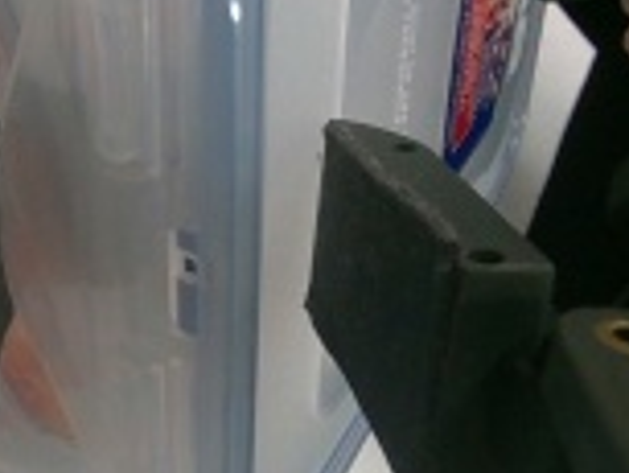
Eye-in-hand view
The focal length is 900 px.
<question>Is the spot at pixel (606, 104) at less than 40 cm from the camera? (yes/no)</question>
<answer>No</answer>
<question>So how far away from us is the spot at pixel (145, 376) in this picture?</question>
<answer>12.0 cm</answer>
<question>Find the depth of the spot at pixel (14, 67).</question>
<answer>11.3 cm</answer>
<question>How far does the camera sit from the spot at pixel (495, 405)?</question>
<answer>8.9 cm</answer>
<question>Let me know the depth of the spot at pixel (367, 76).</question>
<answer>16.9 cm</answer>
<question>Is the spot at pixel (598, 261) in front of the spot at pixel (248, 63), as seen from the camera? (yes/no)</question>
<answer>No</answer>
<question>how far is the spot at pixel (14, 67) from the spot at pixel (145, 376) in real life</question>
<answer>4.5 cm</answer>
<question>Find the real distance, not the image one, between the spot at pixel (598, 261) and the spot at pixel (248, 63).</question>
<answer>42.6 cm</answer>
